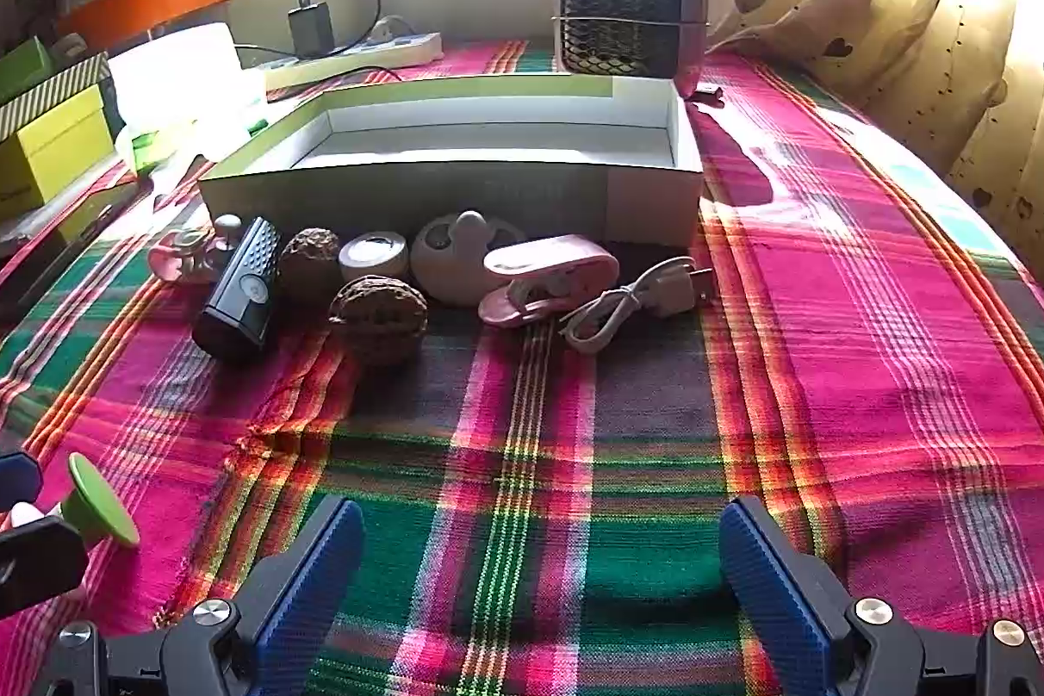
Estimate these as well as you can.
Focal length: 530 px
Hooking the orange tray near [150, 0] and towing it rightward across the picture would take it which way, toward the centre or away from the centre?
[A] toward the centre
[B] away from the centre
A
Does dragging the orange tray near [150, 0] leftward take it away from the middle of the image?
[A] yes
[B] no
A
